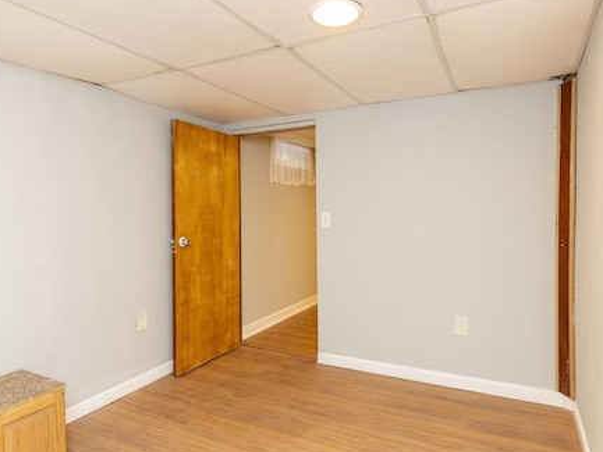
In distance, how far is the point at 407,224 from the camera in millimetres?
3066

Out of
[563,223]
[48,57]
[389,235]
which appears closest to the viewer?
[48,57]

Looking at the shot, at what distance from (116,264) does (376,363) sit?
2.01 meters

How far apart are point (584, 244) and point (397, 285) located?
4.02 ft

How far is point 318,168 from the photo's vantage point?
10.9ft

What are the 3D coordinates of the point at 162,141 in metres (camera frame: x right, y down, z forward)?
(-1.05, -0.64, 3.08)

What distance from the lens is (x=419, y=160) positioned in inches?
119

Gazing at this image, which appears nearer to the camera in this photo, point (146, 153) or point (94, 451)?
point (94, 451)

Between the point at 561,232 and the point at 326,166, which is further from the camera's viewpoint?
the point at 326,166

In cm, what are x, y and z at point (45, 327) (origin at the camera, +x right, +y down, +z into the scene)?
(-145, 58, 230)

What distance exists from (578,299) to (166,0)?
8.27 ft

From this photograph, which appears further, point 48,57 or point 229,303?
point 229,303

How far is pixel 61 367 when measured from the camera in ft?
7.83

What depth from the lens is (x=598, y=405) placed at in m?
1.81

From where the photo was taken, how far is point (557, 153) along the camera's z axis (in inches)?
104

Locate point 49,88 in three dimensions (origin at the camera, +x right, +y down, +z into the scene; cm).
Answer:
(-143, -78, 229)

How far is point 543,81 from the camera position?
2647mm

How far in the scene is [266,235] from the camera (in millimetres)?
4351

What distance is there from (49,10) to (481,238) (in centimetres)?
270

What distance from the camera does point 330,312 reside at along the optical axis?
3.33 metres

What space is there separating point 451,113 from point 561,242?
1069 millimetres

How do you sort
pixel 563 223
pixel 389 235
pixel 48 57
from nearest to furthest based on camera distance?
pixel 48 57 → pixel 563 223 → pixel 389 235

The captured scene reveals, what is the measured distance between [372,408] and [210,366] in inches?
52.6
